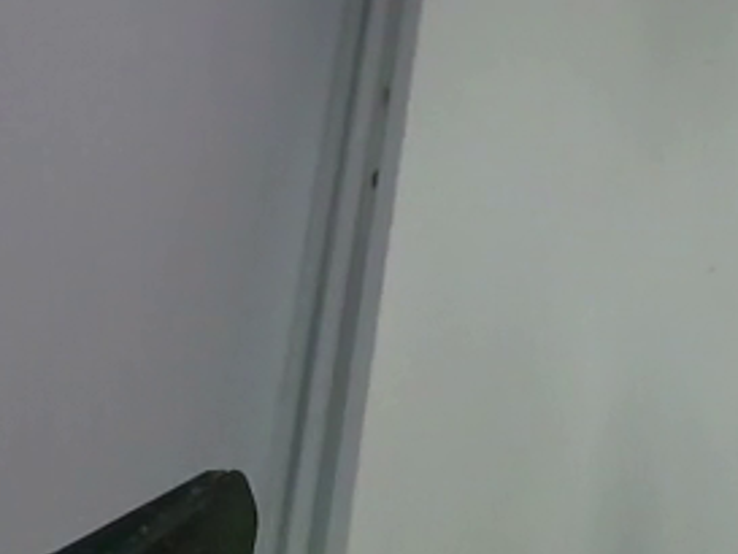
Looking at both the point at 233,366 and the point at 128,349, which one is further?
the point at 233,366

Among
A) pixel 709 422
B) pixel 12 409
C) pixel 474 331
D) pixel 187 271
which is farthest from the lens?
pixel 187 271

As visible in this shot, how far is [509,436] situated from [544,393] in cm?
2.0

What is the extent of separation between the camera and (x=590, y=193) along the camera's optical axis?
0.395 m

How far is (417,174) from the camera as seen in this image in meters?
0.447

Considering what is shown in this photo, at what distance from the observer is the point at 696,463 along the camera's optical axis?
32.9 centimetres

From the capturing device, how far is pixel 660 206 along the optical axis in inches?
14.79

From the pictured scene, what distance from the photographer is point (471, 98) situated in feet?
1.468

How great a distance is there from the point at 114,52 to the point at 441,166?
132 mm

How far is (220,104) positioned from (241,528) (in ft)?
1.131

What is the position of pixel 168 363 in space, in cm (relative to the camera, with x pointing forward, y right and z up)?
(42.9, -7.7, -3.5)

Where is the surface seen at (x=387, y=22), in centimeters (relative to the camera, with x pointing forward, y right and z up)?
(52.1, 1.1, 12.1)

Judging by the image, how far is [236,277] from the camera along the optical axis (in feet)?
1.536

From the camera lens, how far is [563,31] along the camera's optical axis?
1.428ft

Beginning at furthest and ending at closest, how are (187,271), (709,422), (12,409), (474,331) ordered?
(187,271)
(474,331)
(12,409)
(709,422)

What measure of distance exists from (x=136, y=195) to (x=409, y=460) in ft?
0.481

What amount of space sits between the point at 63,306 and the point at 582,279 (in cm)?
18.4

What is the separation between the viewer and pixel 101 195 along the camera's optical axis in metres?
0.412

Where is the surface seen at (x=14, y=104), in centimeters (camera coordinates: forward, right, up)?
(38.6, -11.8, 5.8)

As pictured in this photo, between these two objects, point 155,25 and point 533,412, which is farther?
point 155,25

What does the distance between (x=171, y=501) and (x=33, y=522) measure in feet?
0.850

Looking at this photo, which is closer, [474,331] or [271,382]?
[474,331]

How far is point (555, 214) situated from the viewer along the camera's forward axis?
40.0 centimetres
